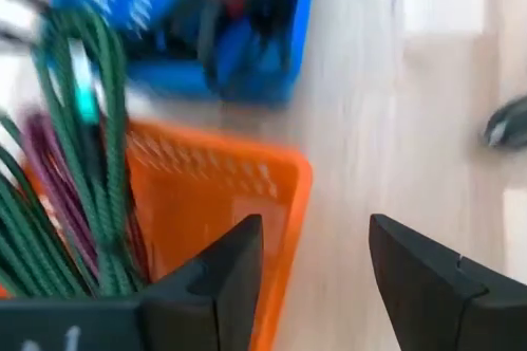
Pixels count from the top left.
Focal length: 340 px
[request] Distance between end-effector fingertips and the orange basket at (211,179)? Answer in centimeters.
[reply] around 7 centimeters
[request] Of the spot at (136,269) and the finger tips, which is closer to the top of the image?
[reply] the finger tips
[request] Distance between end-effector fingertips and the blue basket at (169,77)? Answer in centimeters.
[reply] around 10 centimeters
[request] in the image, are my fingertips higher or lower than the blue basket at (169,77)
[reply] lower
